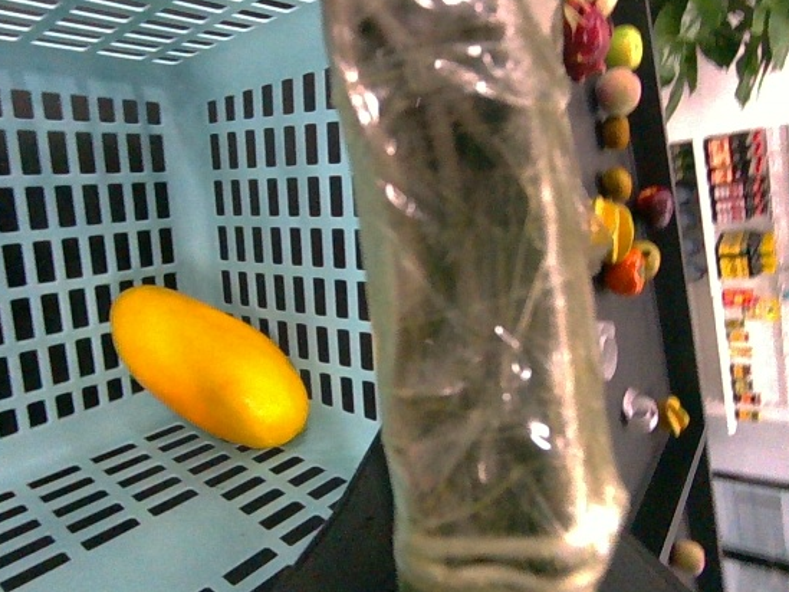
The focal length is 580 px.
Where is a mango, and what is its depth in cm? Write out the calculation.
Position in the image: (209, 365)
Opposite edges: (113, 305), (304, 427)
Apparent size = √((304 − 113)² + (427 − 305)²) = 227 px
Physical size ≈ 12.6 cm
Depth = focal length × physical size / apparent size = 580 × 12.6 / 227 = 32.2 cm
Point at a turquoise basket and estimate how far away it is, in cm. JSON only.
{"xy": [51, 158], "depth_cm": 29.9}
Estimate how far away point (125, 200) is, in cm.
33.4
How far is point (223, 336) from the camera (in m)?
0.314
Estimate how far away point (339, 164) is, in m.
0.295
